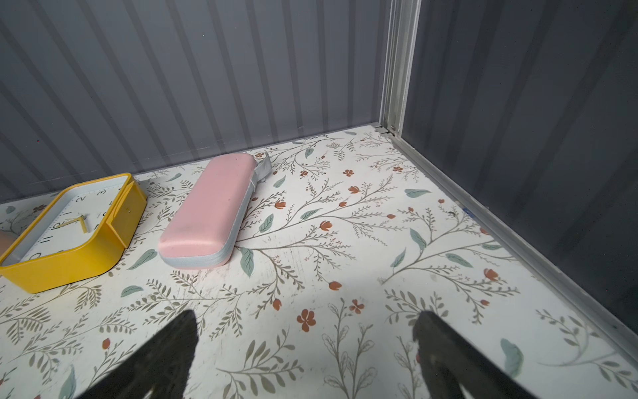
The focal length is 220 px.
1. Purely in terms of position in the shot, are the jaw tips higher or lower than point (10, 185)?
Lower.
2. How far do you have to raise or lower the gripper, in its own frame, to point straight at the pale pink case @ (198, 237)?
Down by 5.0 cm.
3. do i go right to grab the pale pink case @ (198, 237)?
no
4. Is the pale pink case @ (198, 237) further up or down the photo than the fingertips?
Up.
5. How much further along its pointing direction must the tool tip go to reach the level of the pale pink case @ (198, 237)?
Roughly 12.2 cm.
